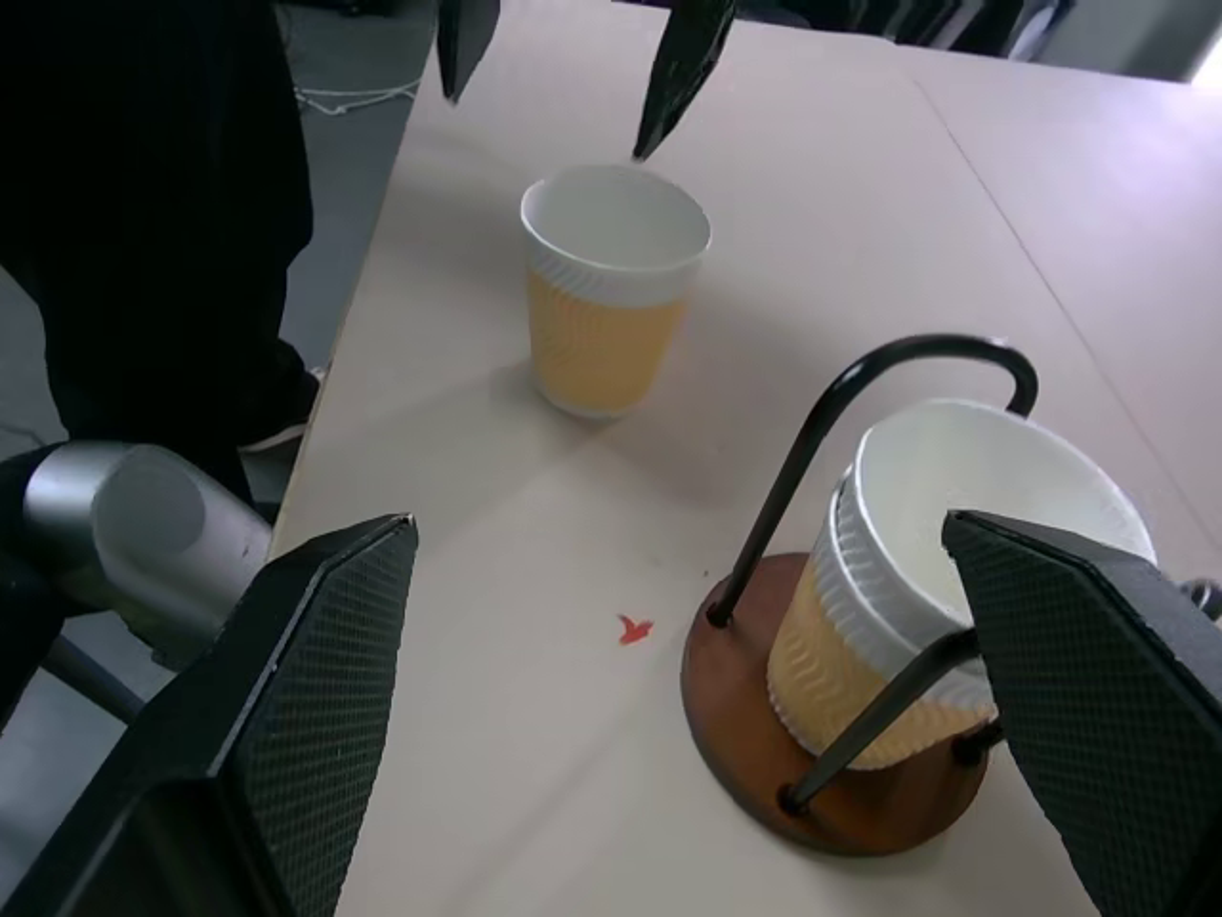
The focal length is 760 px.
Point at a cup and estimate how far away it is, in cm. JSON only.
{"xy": [617, 237], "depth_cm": 31.0}
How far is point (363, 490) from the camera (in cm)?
29.3
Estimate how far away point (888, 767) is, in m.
0.24
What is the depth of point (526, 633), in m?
0.26
